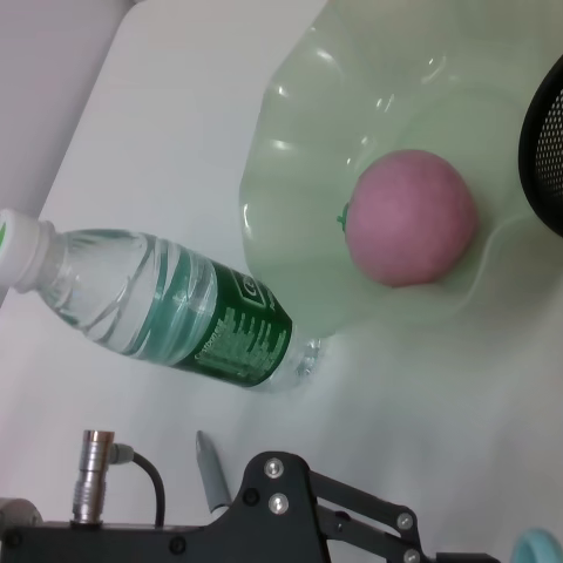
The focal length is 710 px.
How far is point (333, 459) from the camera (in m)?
0.37
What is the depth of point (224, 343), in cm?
35.3
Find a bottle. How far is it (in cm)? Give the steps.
Position in the image: (143, 296)
Endpoints: (130, 355), (167, 242)
Size in the image = sqrt((167 - 130)**2 + (355 - 242)**2) = 119 px
True size ~ 5.7 cm
Distance from the camera = focal length * true size / size in the image = 710 * 5.7 / 119 = 34.0 cm
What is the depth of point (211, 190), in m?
0.53
